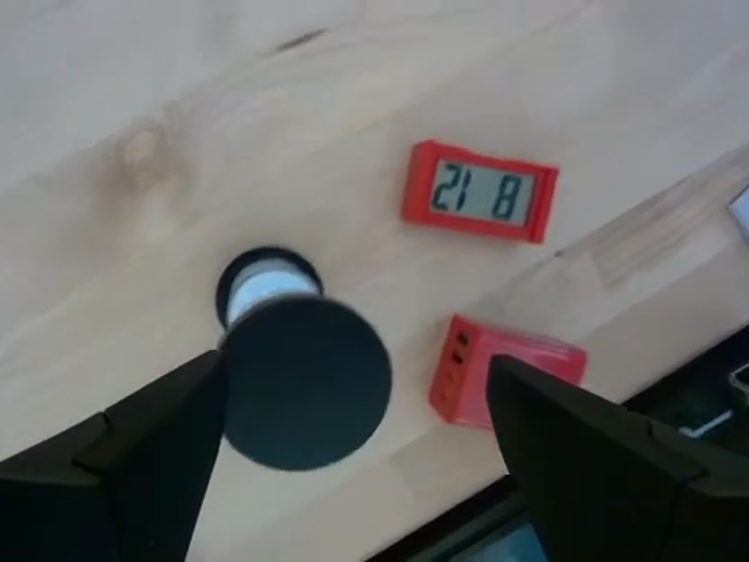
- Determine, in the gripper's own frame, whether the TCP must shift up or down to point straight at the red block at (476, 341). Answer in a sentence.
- To aim directly at the red block at (476, 341), the end effector must shift, in its own frame, down.
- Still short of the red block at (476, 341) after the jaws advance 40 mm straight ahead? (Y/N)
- Y.
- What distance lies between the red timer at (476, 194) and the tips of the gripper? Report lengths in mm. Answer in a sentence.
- The distance from the fingertips to the red timer at (476, 194) is 135 mm.
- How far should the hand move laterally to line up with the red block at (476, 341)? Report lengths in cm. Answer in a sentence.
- Measured sideways from the fingers, the position of the red block at (476, 341) is 6.1 cm right.
